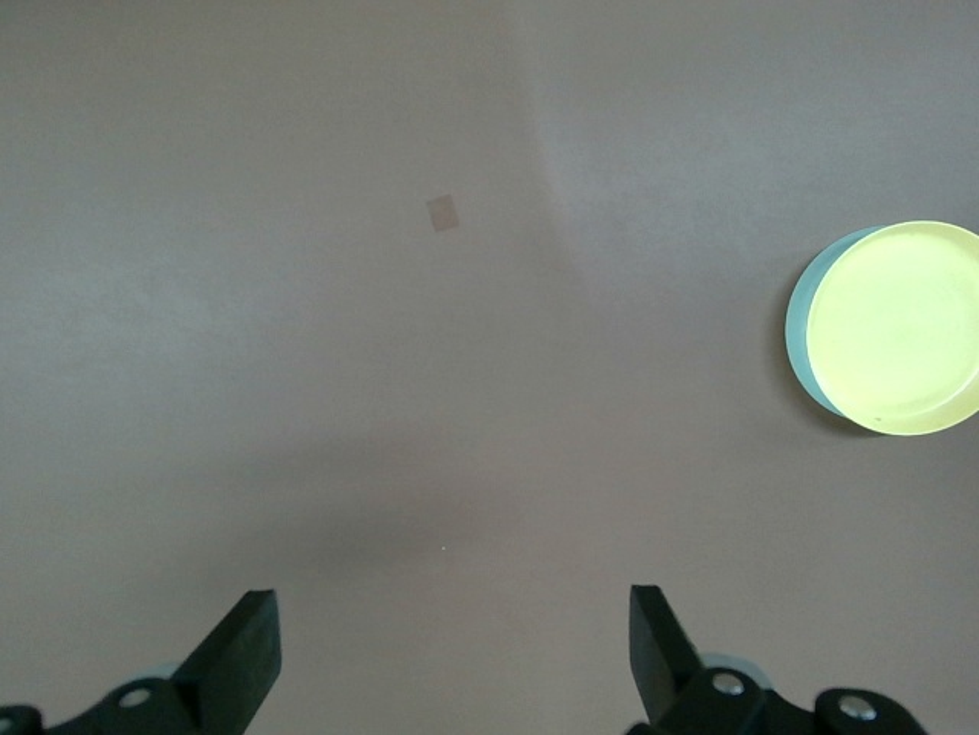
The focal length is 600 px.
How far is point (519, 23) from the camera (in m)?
0.522
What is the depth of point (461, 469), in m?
0.570
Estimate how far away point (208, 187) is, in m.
0.546
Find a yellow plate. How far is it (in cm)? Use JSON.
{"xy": [892, 329], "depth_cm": 53.5}
